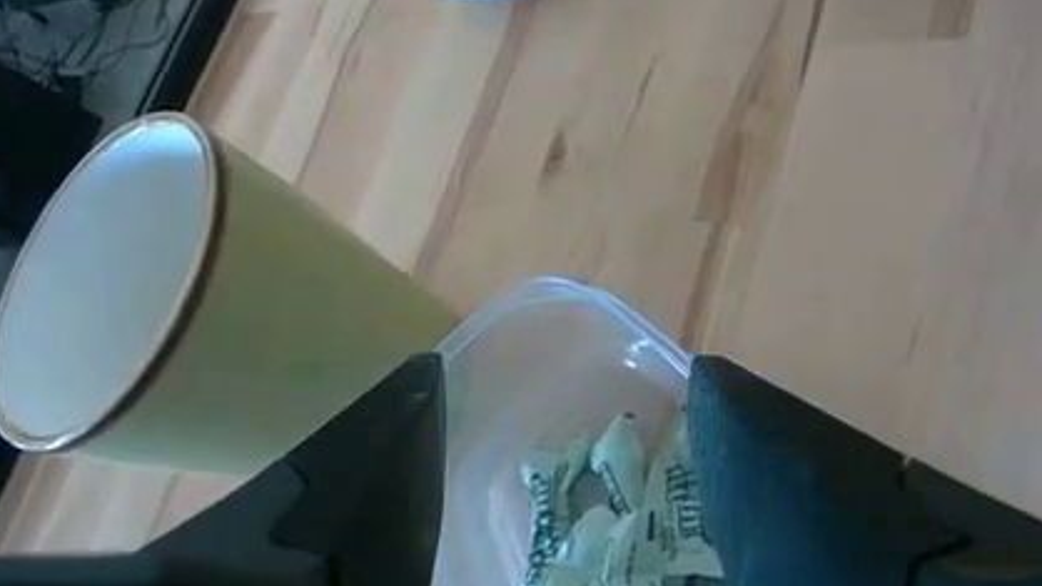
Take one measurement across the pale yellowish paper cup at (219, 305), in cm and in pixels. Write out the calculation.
Actual size ≈ 8.3 cm
Endpoints: (104, 457), (302, 197)
Apparent size = √((302 - 104)² + (457 - 197)²) = 327 px
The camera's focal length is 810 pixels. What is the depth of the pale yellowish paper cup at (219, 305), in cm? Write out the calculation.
Depth = focal length · actual size / apparent size = 810 · 8.3 / 327 = 20.6 cm
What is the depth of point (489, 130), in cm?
32.1
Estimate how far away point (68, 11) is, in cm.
307.4
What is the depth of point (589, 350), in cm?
25.4
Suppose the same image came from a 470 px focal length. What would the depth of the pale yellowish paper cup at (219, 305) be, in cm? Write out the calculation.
Depth = focal length · actual size / apparent size = 470 · 8.3 / 327 = 11.9 cm
